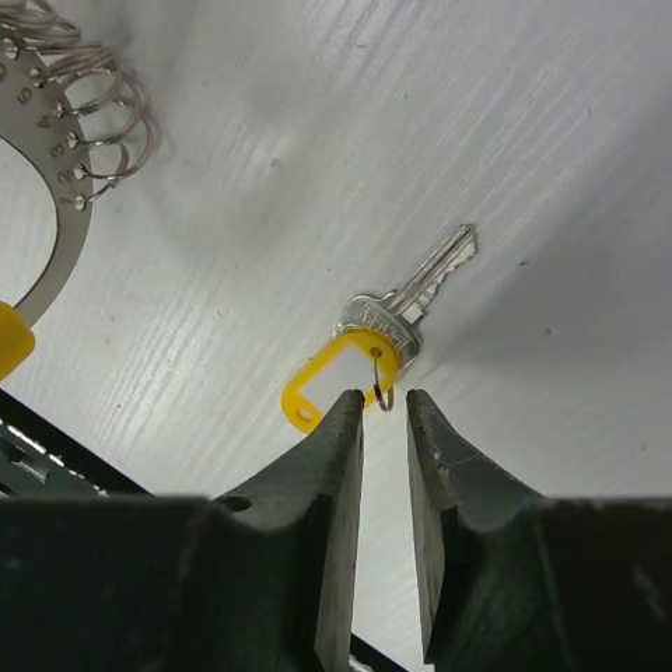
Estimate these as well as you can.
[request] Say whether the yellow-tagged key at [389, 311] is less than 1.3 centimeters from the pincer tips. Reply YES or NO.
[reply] NO.
